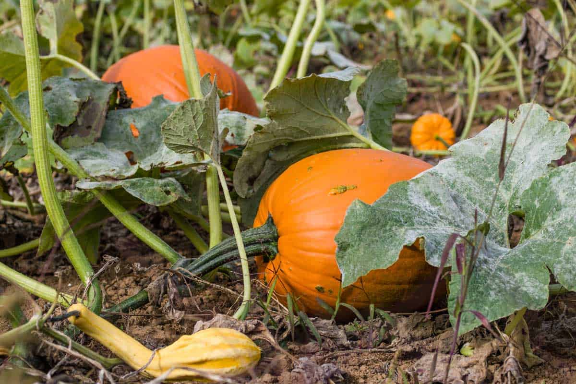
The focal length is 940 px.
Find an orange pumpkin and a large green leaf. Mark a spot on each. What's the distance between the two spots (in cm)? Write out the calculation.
Orange pumpkin: pixel (319, 222), depth ≈ 130.9 cm
Large green leaf: pixel (458, 208), depth ≈ 122.6 cm
Difference across the image ≈ 17.9 cm
Depth difference = 130.9 − 122.6 = 8.3 cm
Total distance = √(difference across the image² + depth difference²) = √(17.9² + 8.3²) = 19.7 cm
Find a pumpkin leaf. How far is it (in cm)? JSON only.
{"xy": [294, 131], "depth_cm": 145.8}
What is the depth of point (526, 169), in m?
1.248
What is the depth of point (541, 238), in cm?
118.5
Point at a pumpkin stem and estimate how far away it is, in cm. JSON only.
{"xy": [213, 262], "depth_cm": 133.4}
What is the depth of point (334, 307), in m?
1.326
